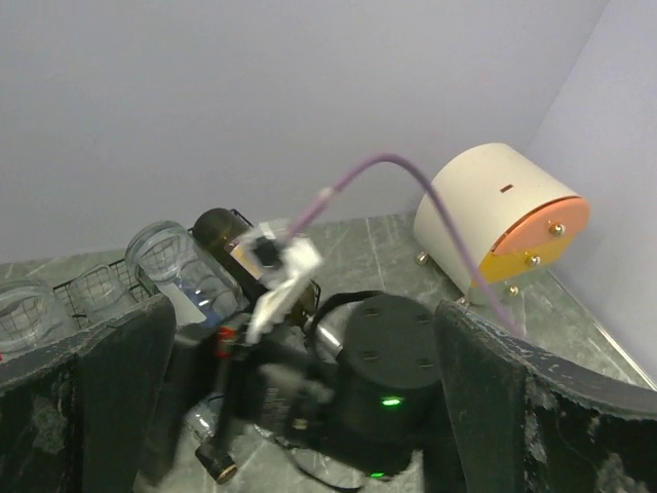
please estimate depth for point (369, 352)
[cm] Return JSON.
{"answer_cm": 21.6}
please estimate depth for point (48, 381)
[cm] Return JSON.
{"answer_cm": 7.6}
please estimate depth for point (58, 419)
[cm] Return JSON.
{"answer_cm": 7.9}
